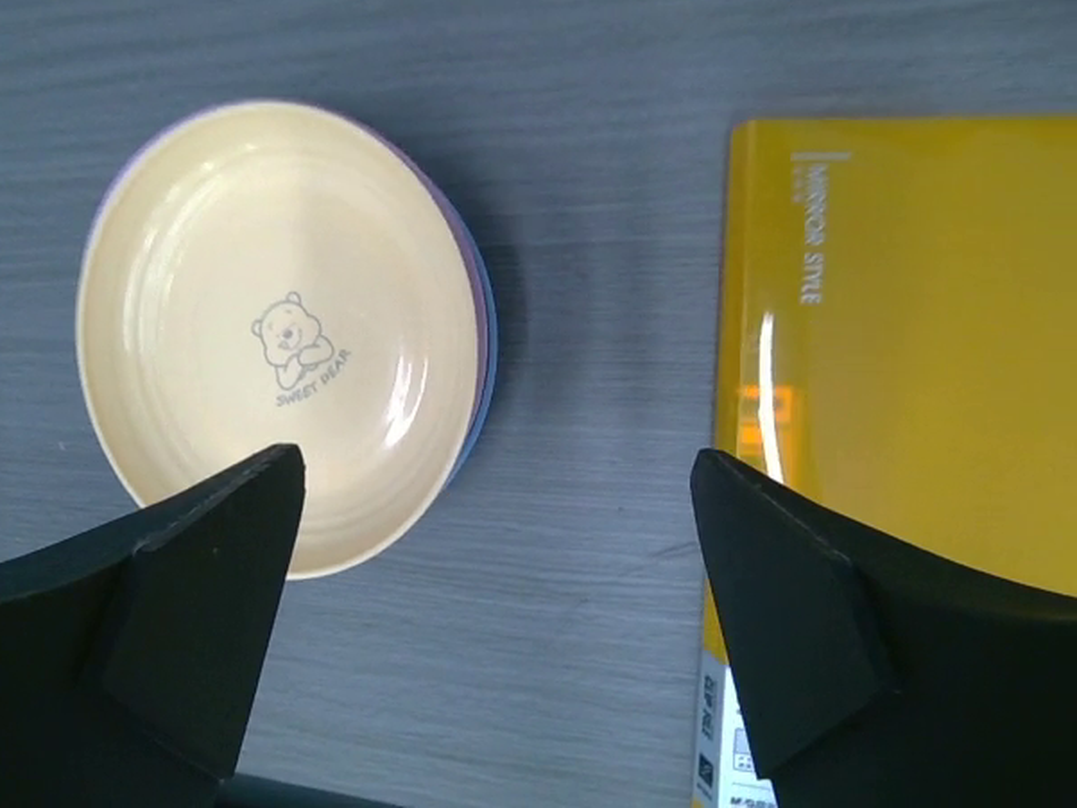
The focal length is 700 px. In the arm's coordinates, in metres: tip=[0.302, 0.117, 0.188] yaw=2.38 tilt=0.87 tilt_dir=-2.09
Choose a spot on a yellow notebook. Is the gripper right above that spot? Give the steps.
Yellow notebook: at (900, 328)
Where the gripper would land: (602, 406)
Gap right in the picture ≈ 0.115 m
Gap up in the picture ≈ 0.034 m
Picture right, in the arm's axes = (cos(yaw), sin(yaw)) = (cos(2.38), sin(2.38)) = (-0.724, 0.690)
Picture up, in the arm's axes = (-sin(yaw), cos(yaw)) = (-0.690, -0.724)
Move = gap right · picture right + gap up · picture up = 0.115 · (-0.724, 0.690) + 0.034 · (-0.690, -0.724) = (-0.107, 0.055) m
Goal = tip + move = (0.302, 0.117) + (-0.107, 0.055) = (0.195, 0.172) m
Distance to move = √((-0.107)² + 0.055²) = 0.120 m
Lined up (within 0.02 m)? 0.120 ≥ 0.02, so no
